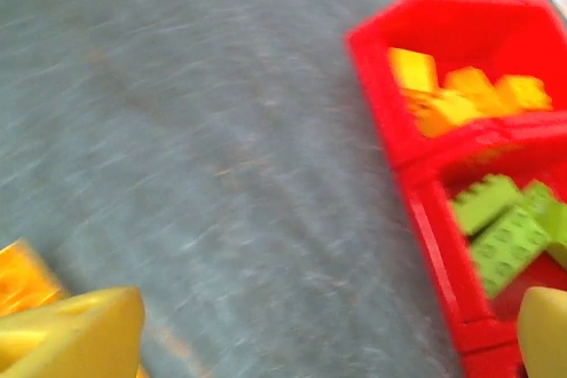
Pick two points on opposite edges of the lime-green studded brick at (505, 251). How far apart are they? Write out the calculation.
Physical size ≈ 3.4 cm
Edge pixels: (486, 231), (522, 269)
Apparent size = √((522 − 486)² + (269 − 231)²) = 52 px
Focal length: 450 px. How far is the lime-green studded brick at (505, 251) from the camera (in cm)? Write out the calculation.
Distance from the camera = focal length × physical size / apparent size = 450 × 3.4 / 52 = 29.4 cm
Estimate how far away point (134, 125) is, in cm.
29.5
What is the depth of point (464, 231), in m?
0.300
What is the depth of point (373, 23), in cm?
34.6
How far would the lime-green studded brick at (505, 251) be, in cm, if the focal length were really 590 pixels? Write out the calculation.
Distance from the camera = focal length × physical size / apparent size = 590 × 3.4 / 52 = 38.6 cm
